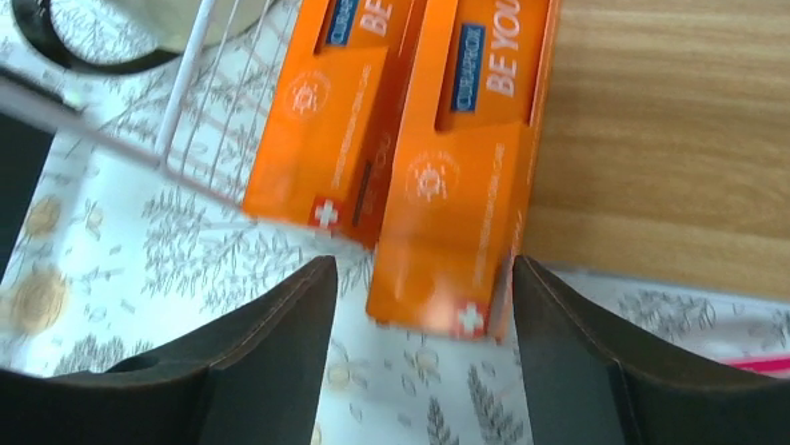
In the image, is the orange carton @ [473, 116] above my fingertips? Yes.
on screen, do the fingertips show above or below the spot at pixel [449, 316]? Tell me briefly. The fingertips appear above the spot at pixel [449, 316] in the picture.
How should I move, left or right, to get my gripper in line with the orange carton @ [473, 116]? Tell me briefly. Should be right.
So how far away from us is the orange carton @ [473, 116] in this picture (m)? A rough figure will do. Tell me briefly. Maybe 0.15 m.
